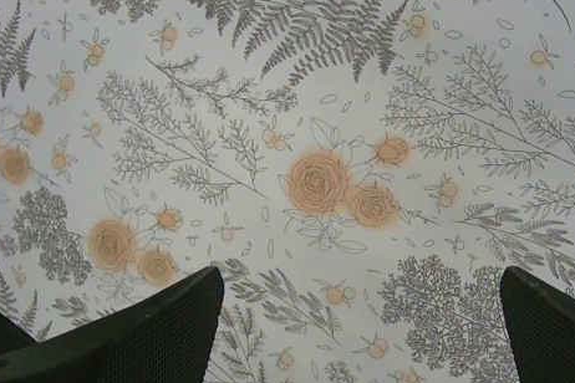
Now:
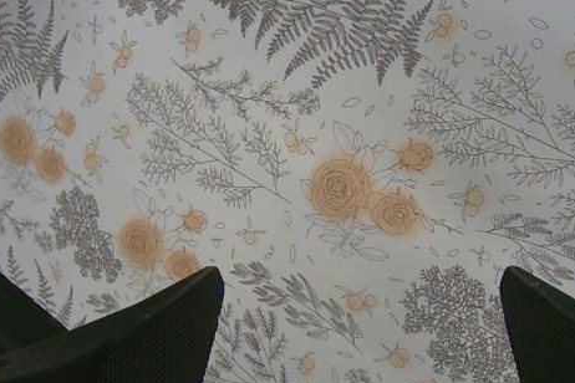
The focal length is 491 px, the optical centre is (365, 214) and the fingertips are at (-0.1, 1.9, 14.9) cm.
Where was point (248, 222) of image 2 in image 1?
[225, 218]
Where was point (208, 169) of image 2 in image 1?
[184, 167]
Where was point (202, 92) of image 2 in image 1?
[177, 90]
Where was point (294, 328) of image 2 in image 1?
[272, 324]
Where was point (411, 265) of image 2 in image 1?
[388, 256]
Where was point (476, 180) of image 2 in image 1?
[449, 173]
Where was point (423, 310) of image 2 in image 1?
[401, 300]
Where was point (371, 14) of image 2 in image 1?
[347, 14]
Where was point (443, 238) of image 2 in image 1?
[419, 229]
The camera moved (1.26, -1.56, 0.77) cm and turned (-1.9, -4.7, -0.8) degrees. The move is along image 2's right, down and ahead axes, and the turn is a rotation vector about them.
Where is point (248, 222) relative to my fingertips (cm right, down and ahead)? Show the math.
Same point in image 1: (225, 218)
Lens distortion: small
With the camera's turn undone = (225, 218) rotated by (1.9, 4.7, 0.8) degrees = (268, 200)
Parallax in y = 200 - 222 = -22 px
Pixels from centre = 200 - 214 = -14 px
Depth = (focal length * move down - pixels from centre * move ahead) / parallax = (491 * (-1.56) - (-14) * 0.77) / (-22) = (-765.96 - (-10.78)) / (-22) = -755.18 / (-22) = 34.3 cm
Right of the camera = (x - centre x) * depth / focal length = (248 - 365) * 34.3 / 491 = -8.2 cm
Down from the camera = (y - centre y) * depth / focal length = (222 - 214) * 34.3 / 491 = 0.6 cm
Offset = (right, down, depth) - fingertips = (-8.2, 0.6, 34.3) - (-0.1, 1.9, 14.9) = (-8.1, -1.3, 19.4) cm
Between the fingers? no
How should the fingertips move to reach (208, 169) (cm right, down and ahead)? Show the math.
Same point in image 1: (184, 167)
Lens distortion: small
With the camera's turn undone = (184, 167) rotated by (1.9, 4.7, 0.8) degrees = (229, 150)
Parallax in x = 229 - 208 = 21 px
Pixels from centre = 229 - 365 = -136 px
Depth = (focal length * move right - pixels from centre * move ahead) / parallax = (491 * 1.26 - (-136) * 0.77) / 21 = (618.66 - (-104.72)) / 21 = 723.38 / 21 = 34.4 cm
Right of the camera = (x - centre x) * depth / focal length = (208 - 365) * 34.4 / 491 = -11.0 cm
Down from the camera = (y - centre y) * depth / focal length = (169 - 214) * 34.4 / 491 = -3.2 cm
Offset = (right, down, depth) - fingertips = (-11.0, -3.2, 34.4) - (-0.1, 1.9, 14.9) = (-10.9, -5.1, 19.5) cm
Between the fingers? no
